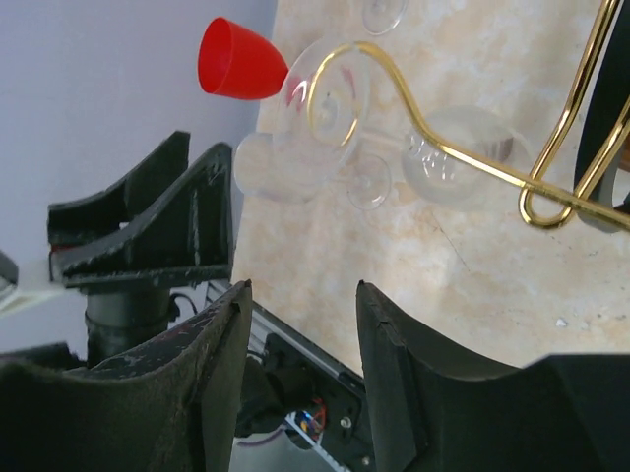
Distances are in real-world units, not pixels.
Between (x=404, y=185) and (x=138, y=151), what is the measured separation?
41.8 cm

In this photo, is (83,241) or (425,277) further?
(425,277)

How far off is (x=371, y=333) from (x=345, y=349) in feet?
1.367

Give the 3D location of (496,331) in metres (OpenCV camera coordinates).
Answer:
(0.177, 0.090, 0.373)

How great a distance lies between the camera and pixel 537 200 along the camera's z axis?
34.7cm

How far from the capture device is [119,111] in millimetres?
568

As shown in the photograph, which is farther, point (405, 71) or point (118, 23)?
point (118, 23)

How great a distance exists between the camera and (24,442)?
3.4 cm

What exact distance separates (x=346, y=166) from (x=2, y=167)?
1.476 ft

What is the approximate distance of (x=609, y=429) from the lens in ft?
0.103

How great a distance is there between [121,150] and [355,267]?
39.9 cm

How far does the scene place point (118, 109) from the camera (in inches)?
22.28

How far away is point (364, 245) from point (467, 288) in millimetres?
140

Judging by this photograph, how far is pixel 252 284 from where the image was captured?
66.5 cm

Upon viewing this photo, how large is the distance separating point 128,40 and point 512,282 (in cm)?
58.9

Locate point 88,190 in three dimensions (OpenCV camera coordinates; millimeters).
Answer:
(-339, -73, 572)

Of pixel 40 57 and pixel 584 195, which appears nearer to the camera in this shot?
pixel 584 195

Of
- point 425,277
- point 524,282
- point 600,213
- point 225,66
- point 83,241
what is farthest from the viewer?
point 225,66

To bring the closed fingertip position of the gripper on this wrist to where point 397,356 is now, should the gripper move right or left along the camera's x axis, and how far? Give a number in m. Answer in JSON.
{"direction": "right", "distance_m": 0.021}

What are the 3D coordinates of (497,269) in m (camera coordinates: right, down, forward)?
(0.177, 0.030, 0.372)

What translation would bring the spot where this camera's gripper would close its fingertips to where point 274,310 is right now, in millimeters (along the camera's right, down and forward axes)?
(-62, 94, 474)

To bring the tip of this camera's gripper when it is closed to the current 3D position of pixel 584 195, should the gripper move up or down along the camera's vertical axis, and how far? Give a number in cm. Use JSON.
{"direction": "up", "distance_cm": 3.4}

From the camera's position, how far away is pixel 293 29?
1.930 ft

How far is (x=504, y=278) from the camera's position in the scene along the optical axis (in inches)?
14.48

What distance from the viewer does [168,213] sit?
232 mm

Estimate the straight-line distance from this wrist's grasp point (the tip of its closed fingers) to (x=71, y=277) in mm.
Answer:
140

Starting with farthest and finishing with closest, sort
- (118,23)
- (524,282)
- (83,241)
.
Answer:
(118,23), (524,282), (83,241)
